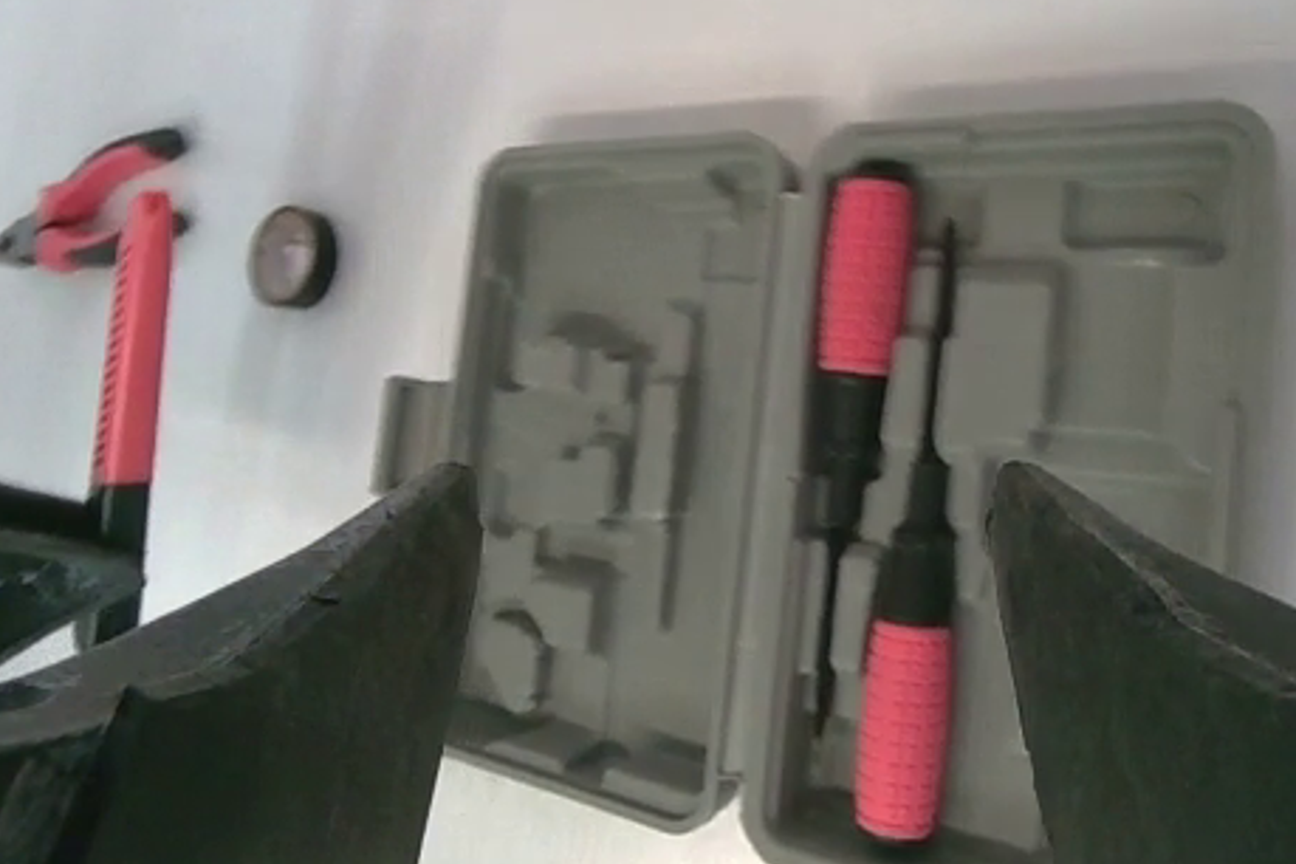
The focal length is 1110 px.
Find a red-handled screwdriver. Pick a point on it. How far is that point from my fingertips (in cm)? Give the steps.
Where the fingertips would meet: pixel (731, 485), depth ≈ 14.9 cm
Red-handled screwdriver: pixel (902, 741), depth ≈ 27.4 cm
Ahead = object depth - fingertip depth = 27.4 - 14.9 = 12.5 cm
Right of the fingertips ≈ 4.1 cm
Down from the fingertips ≈ 7.8 cm
Straight-line distance = √(ahead² + right² + down²) = √(12.5² + 4.1² + 7.8²) = 15.3 cm
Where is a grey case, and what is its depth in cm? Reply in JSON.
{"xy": [628, 405], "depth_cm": 35.2}
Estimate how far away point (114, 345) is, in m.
0.330
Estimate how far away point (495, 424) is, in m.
0.368
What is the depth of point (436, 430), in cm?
36.8
